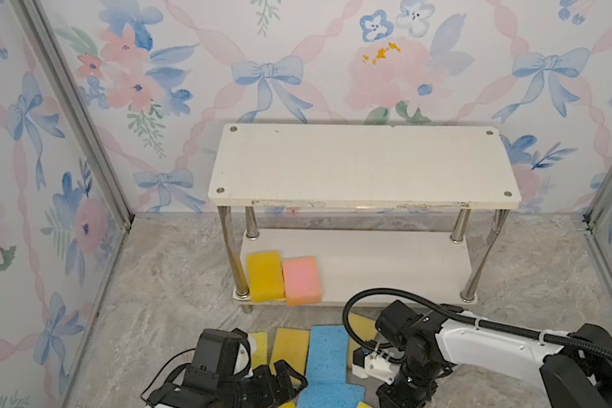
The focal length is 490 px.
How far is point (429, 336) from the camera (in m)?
0.685
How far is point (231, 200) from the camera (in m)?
0.776
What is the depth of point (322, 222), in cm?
121.9
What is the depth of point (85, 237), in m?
1.090
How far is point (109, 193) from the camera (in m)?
1.182
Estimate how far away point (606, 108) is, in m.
1.039
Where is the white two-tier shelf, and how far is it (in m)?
(412, 201), 0.774 m
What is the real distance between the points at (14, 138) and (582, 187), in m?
1.219
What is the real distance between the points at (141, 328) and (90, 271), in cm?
20.8
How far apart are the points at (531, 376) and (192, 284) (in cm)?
77.0
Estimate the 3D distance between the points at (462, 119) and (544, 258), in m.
0.383
